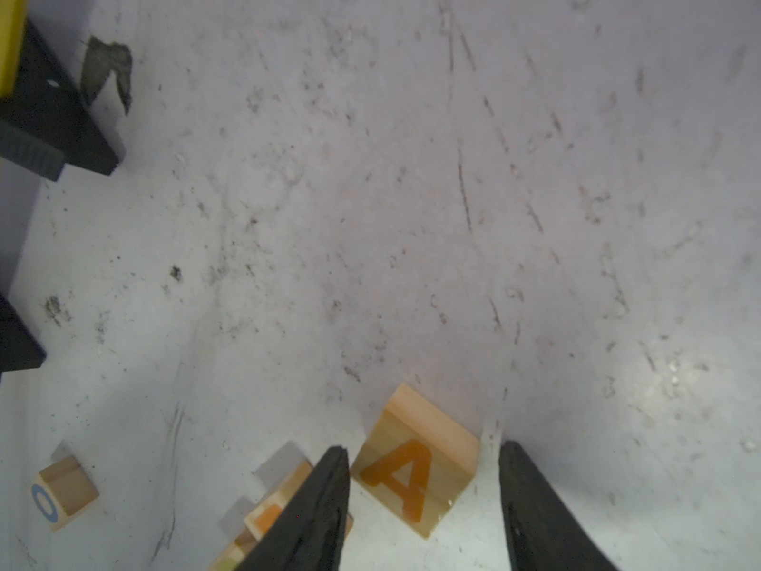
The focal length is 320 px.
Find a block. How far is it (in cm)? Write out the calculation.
Location: (414, 465)
Edge pixels: (373, 429), (459, 494)
Size in the image = √((459 − 373)² + (494 − 429)²) = 108 px
Actual size ≈ 2.9 cm
Distance = focal length × actual size ÷ size in the image = 320 × 2.9 ÷ 108 = 8.6 cm
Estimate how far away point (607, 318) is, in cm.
8.1
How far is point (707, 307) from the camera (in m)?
0.07
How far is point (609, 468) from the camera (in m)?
0.09
